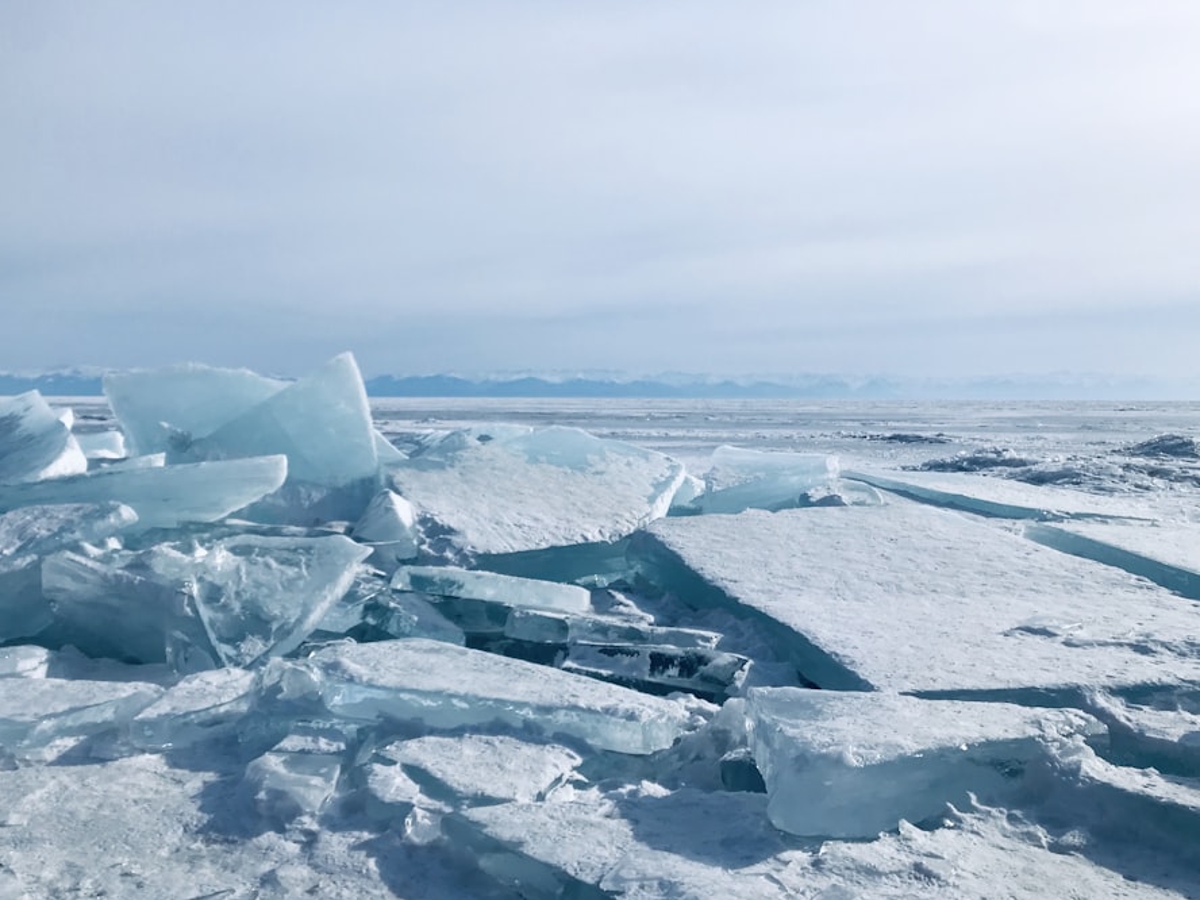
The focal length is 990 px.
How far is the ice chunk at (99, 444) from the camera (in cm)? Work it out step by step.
Endpoints: (80, 447), (125, 442)
Real size ~ 27.2 cm
Apparent size = sqrt((125 - 80)**2 + (447 - 442)**2) = 45 px
Distance from the camera = focal length * real size / apparent size = 990 * 27.2 / 45 = 598.4 cm
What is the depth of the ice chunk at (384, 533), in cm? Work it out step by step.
Endpoints: (368, 503), (416, 556)
Real size ~ 24.2 cm
Apparent size = sqrt((416 - 368)**2 + (556 - 503)**2) = 72 px
Distance from the camera = focal length * real size / apparent size = 990 * 24.2 / 72 = 332.8 cm
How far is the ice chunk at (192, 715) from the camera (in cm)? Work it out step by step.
Endpoints: (127, 732), (252, 690)
Real size ~ 28.1 cm
Apparent size = sqrt((252 - 127)**2 + (732 - 690)**2) = 132 px
Distance from the camera = focal length * real size / apparent size = 990 * 28.1 / 132 = 210.8 cm
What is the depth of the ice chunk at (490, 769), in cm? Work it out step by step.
Endpoints: (374, 759), (582, 759)
Real size ~ 38.2 cm
Apparent size = 582 - 374 = 208 px
Distance from the camera = focal length * real size / apparent size = 990 * 38.2 / 208 = 181.8 cm
